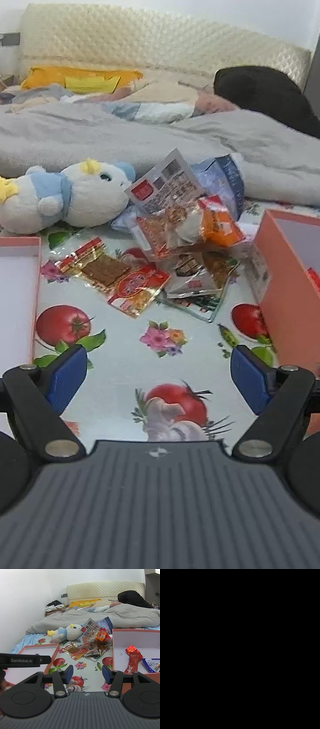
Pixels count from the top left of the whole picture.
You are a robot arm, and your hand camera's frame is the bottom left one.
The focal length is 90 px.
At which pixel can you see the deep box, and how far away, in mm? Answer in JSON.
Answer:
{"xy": [135, 637], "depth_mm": 430}

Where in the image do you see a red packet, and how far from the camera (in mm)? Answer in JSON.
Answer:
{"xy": [133, 660], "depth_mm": 354}

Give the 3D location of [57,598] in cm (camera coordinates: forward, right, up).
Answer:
(206.1, -59.6, 128.5)

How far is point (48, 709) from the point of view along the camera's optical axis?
4.2 cm

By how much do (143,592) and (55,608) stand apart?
6.684 ft

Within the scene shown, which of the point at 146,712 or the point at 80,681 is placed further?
the point at 80,681

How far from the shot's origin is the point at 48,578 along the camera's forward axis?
5.783 ft

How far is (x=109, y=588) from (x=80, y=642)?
1.689m

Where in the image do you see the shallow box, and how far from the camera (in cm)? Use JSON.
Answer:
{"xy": [28, 649], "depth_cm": 63.6}

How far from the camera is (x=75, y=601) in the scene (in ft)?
6.186

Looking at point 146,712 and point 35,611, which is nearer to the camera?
point 146,712

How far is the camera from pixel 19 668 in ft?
1.531

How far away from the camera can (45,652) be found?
0.566m

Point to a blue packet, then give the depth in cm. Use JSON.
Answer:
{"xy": [157, 663], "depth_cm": 27.8}

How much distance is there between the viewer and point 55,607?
1.819 metres

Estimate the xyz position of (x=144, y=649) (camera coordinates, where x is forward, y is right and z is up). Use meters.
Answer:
(0.433, 0.370, -0.003)

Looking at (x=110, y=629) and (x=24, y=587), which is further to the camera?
(x=24, y=587)

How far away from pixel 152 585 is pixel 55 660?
240.8cm

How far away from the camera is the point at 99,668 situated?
39.7 centimetres

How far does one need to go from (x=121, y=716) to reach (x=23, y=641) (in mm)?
943

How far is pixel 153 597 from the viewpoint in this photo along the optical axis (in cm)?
134.4
